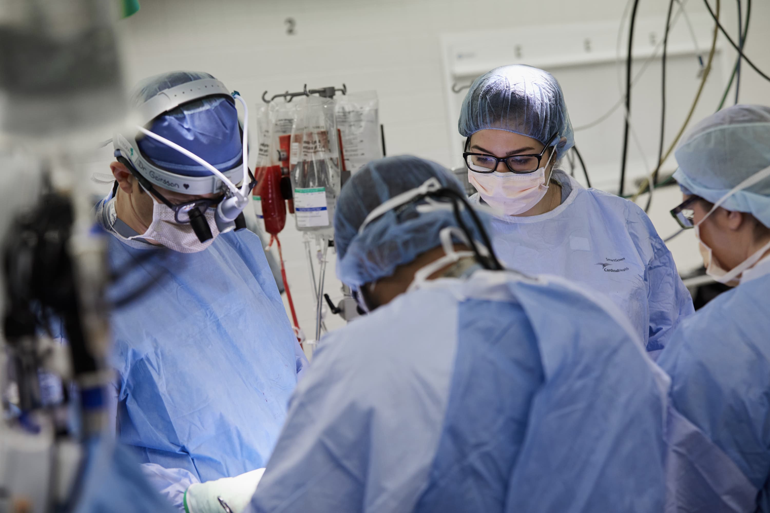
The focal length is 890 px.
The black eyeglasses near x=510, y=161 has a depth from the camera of 1.7 m.
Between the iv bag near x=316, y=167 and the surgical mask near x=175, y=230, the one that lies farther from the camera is the iv bag.
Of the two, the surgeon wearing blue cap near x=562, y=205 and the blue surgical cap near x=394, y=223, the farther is the surgeon wearing blue cap.
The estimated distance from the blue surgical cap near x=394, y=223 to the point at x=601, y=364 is 0.3 m.
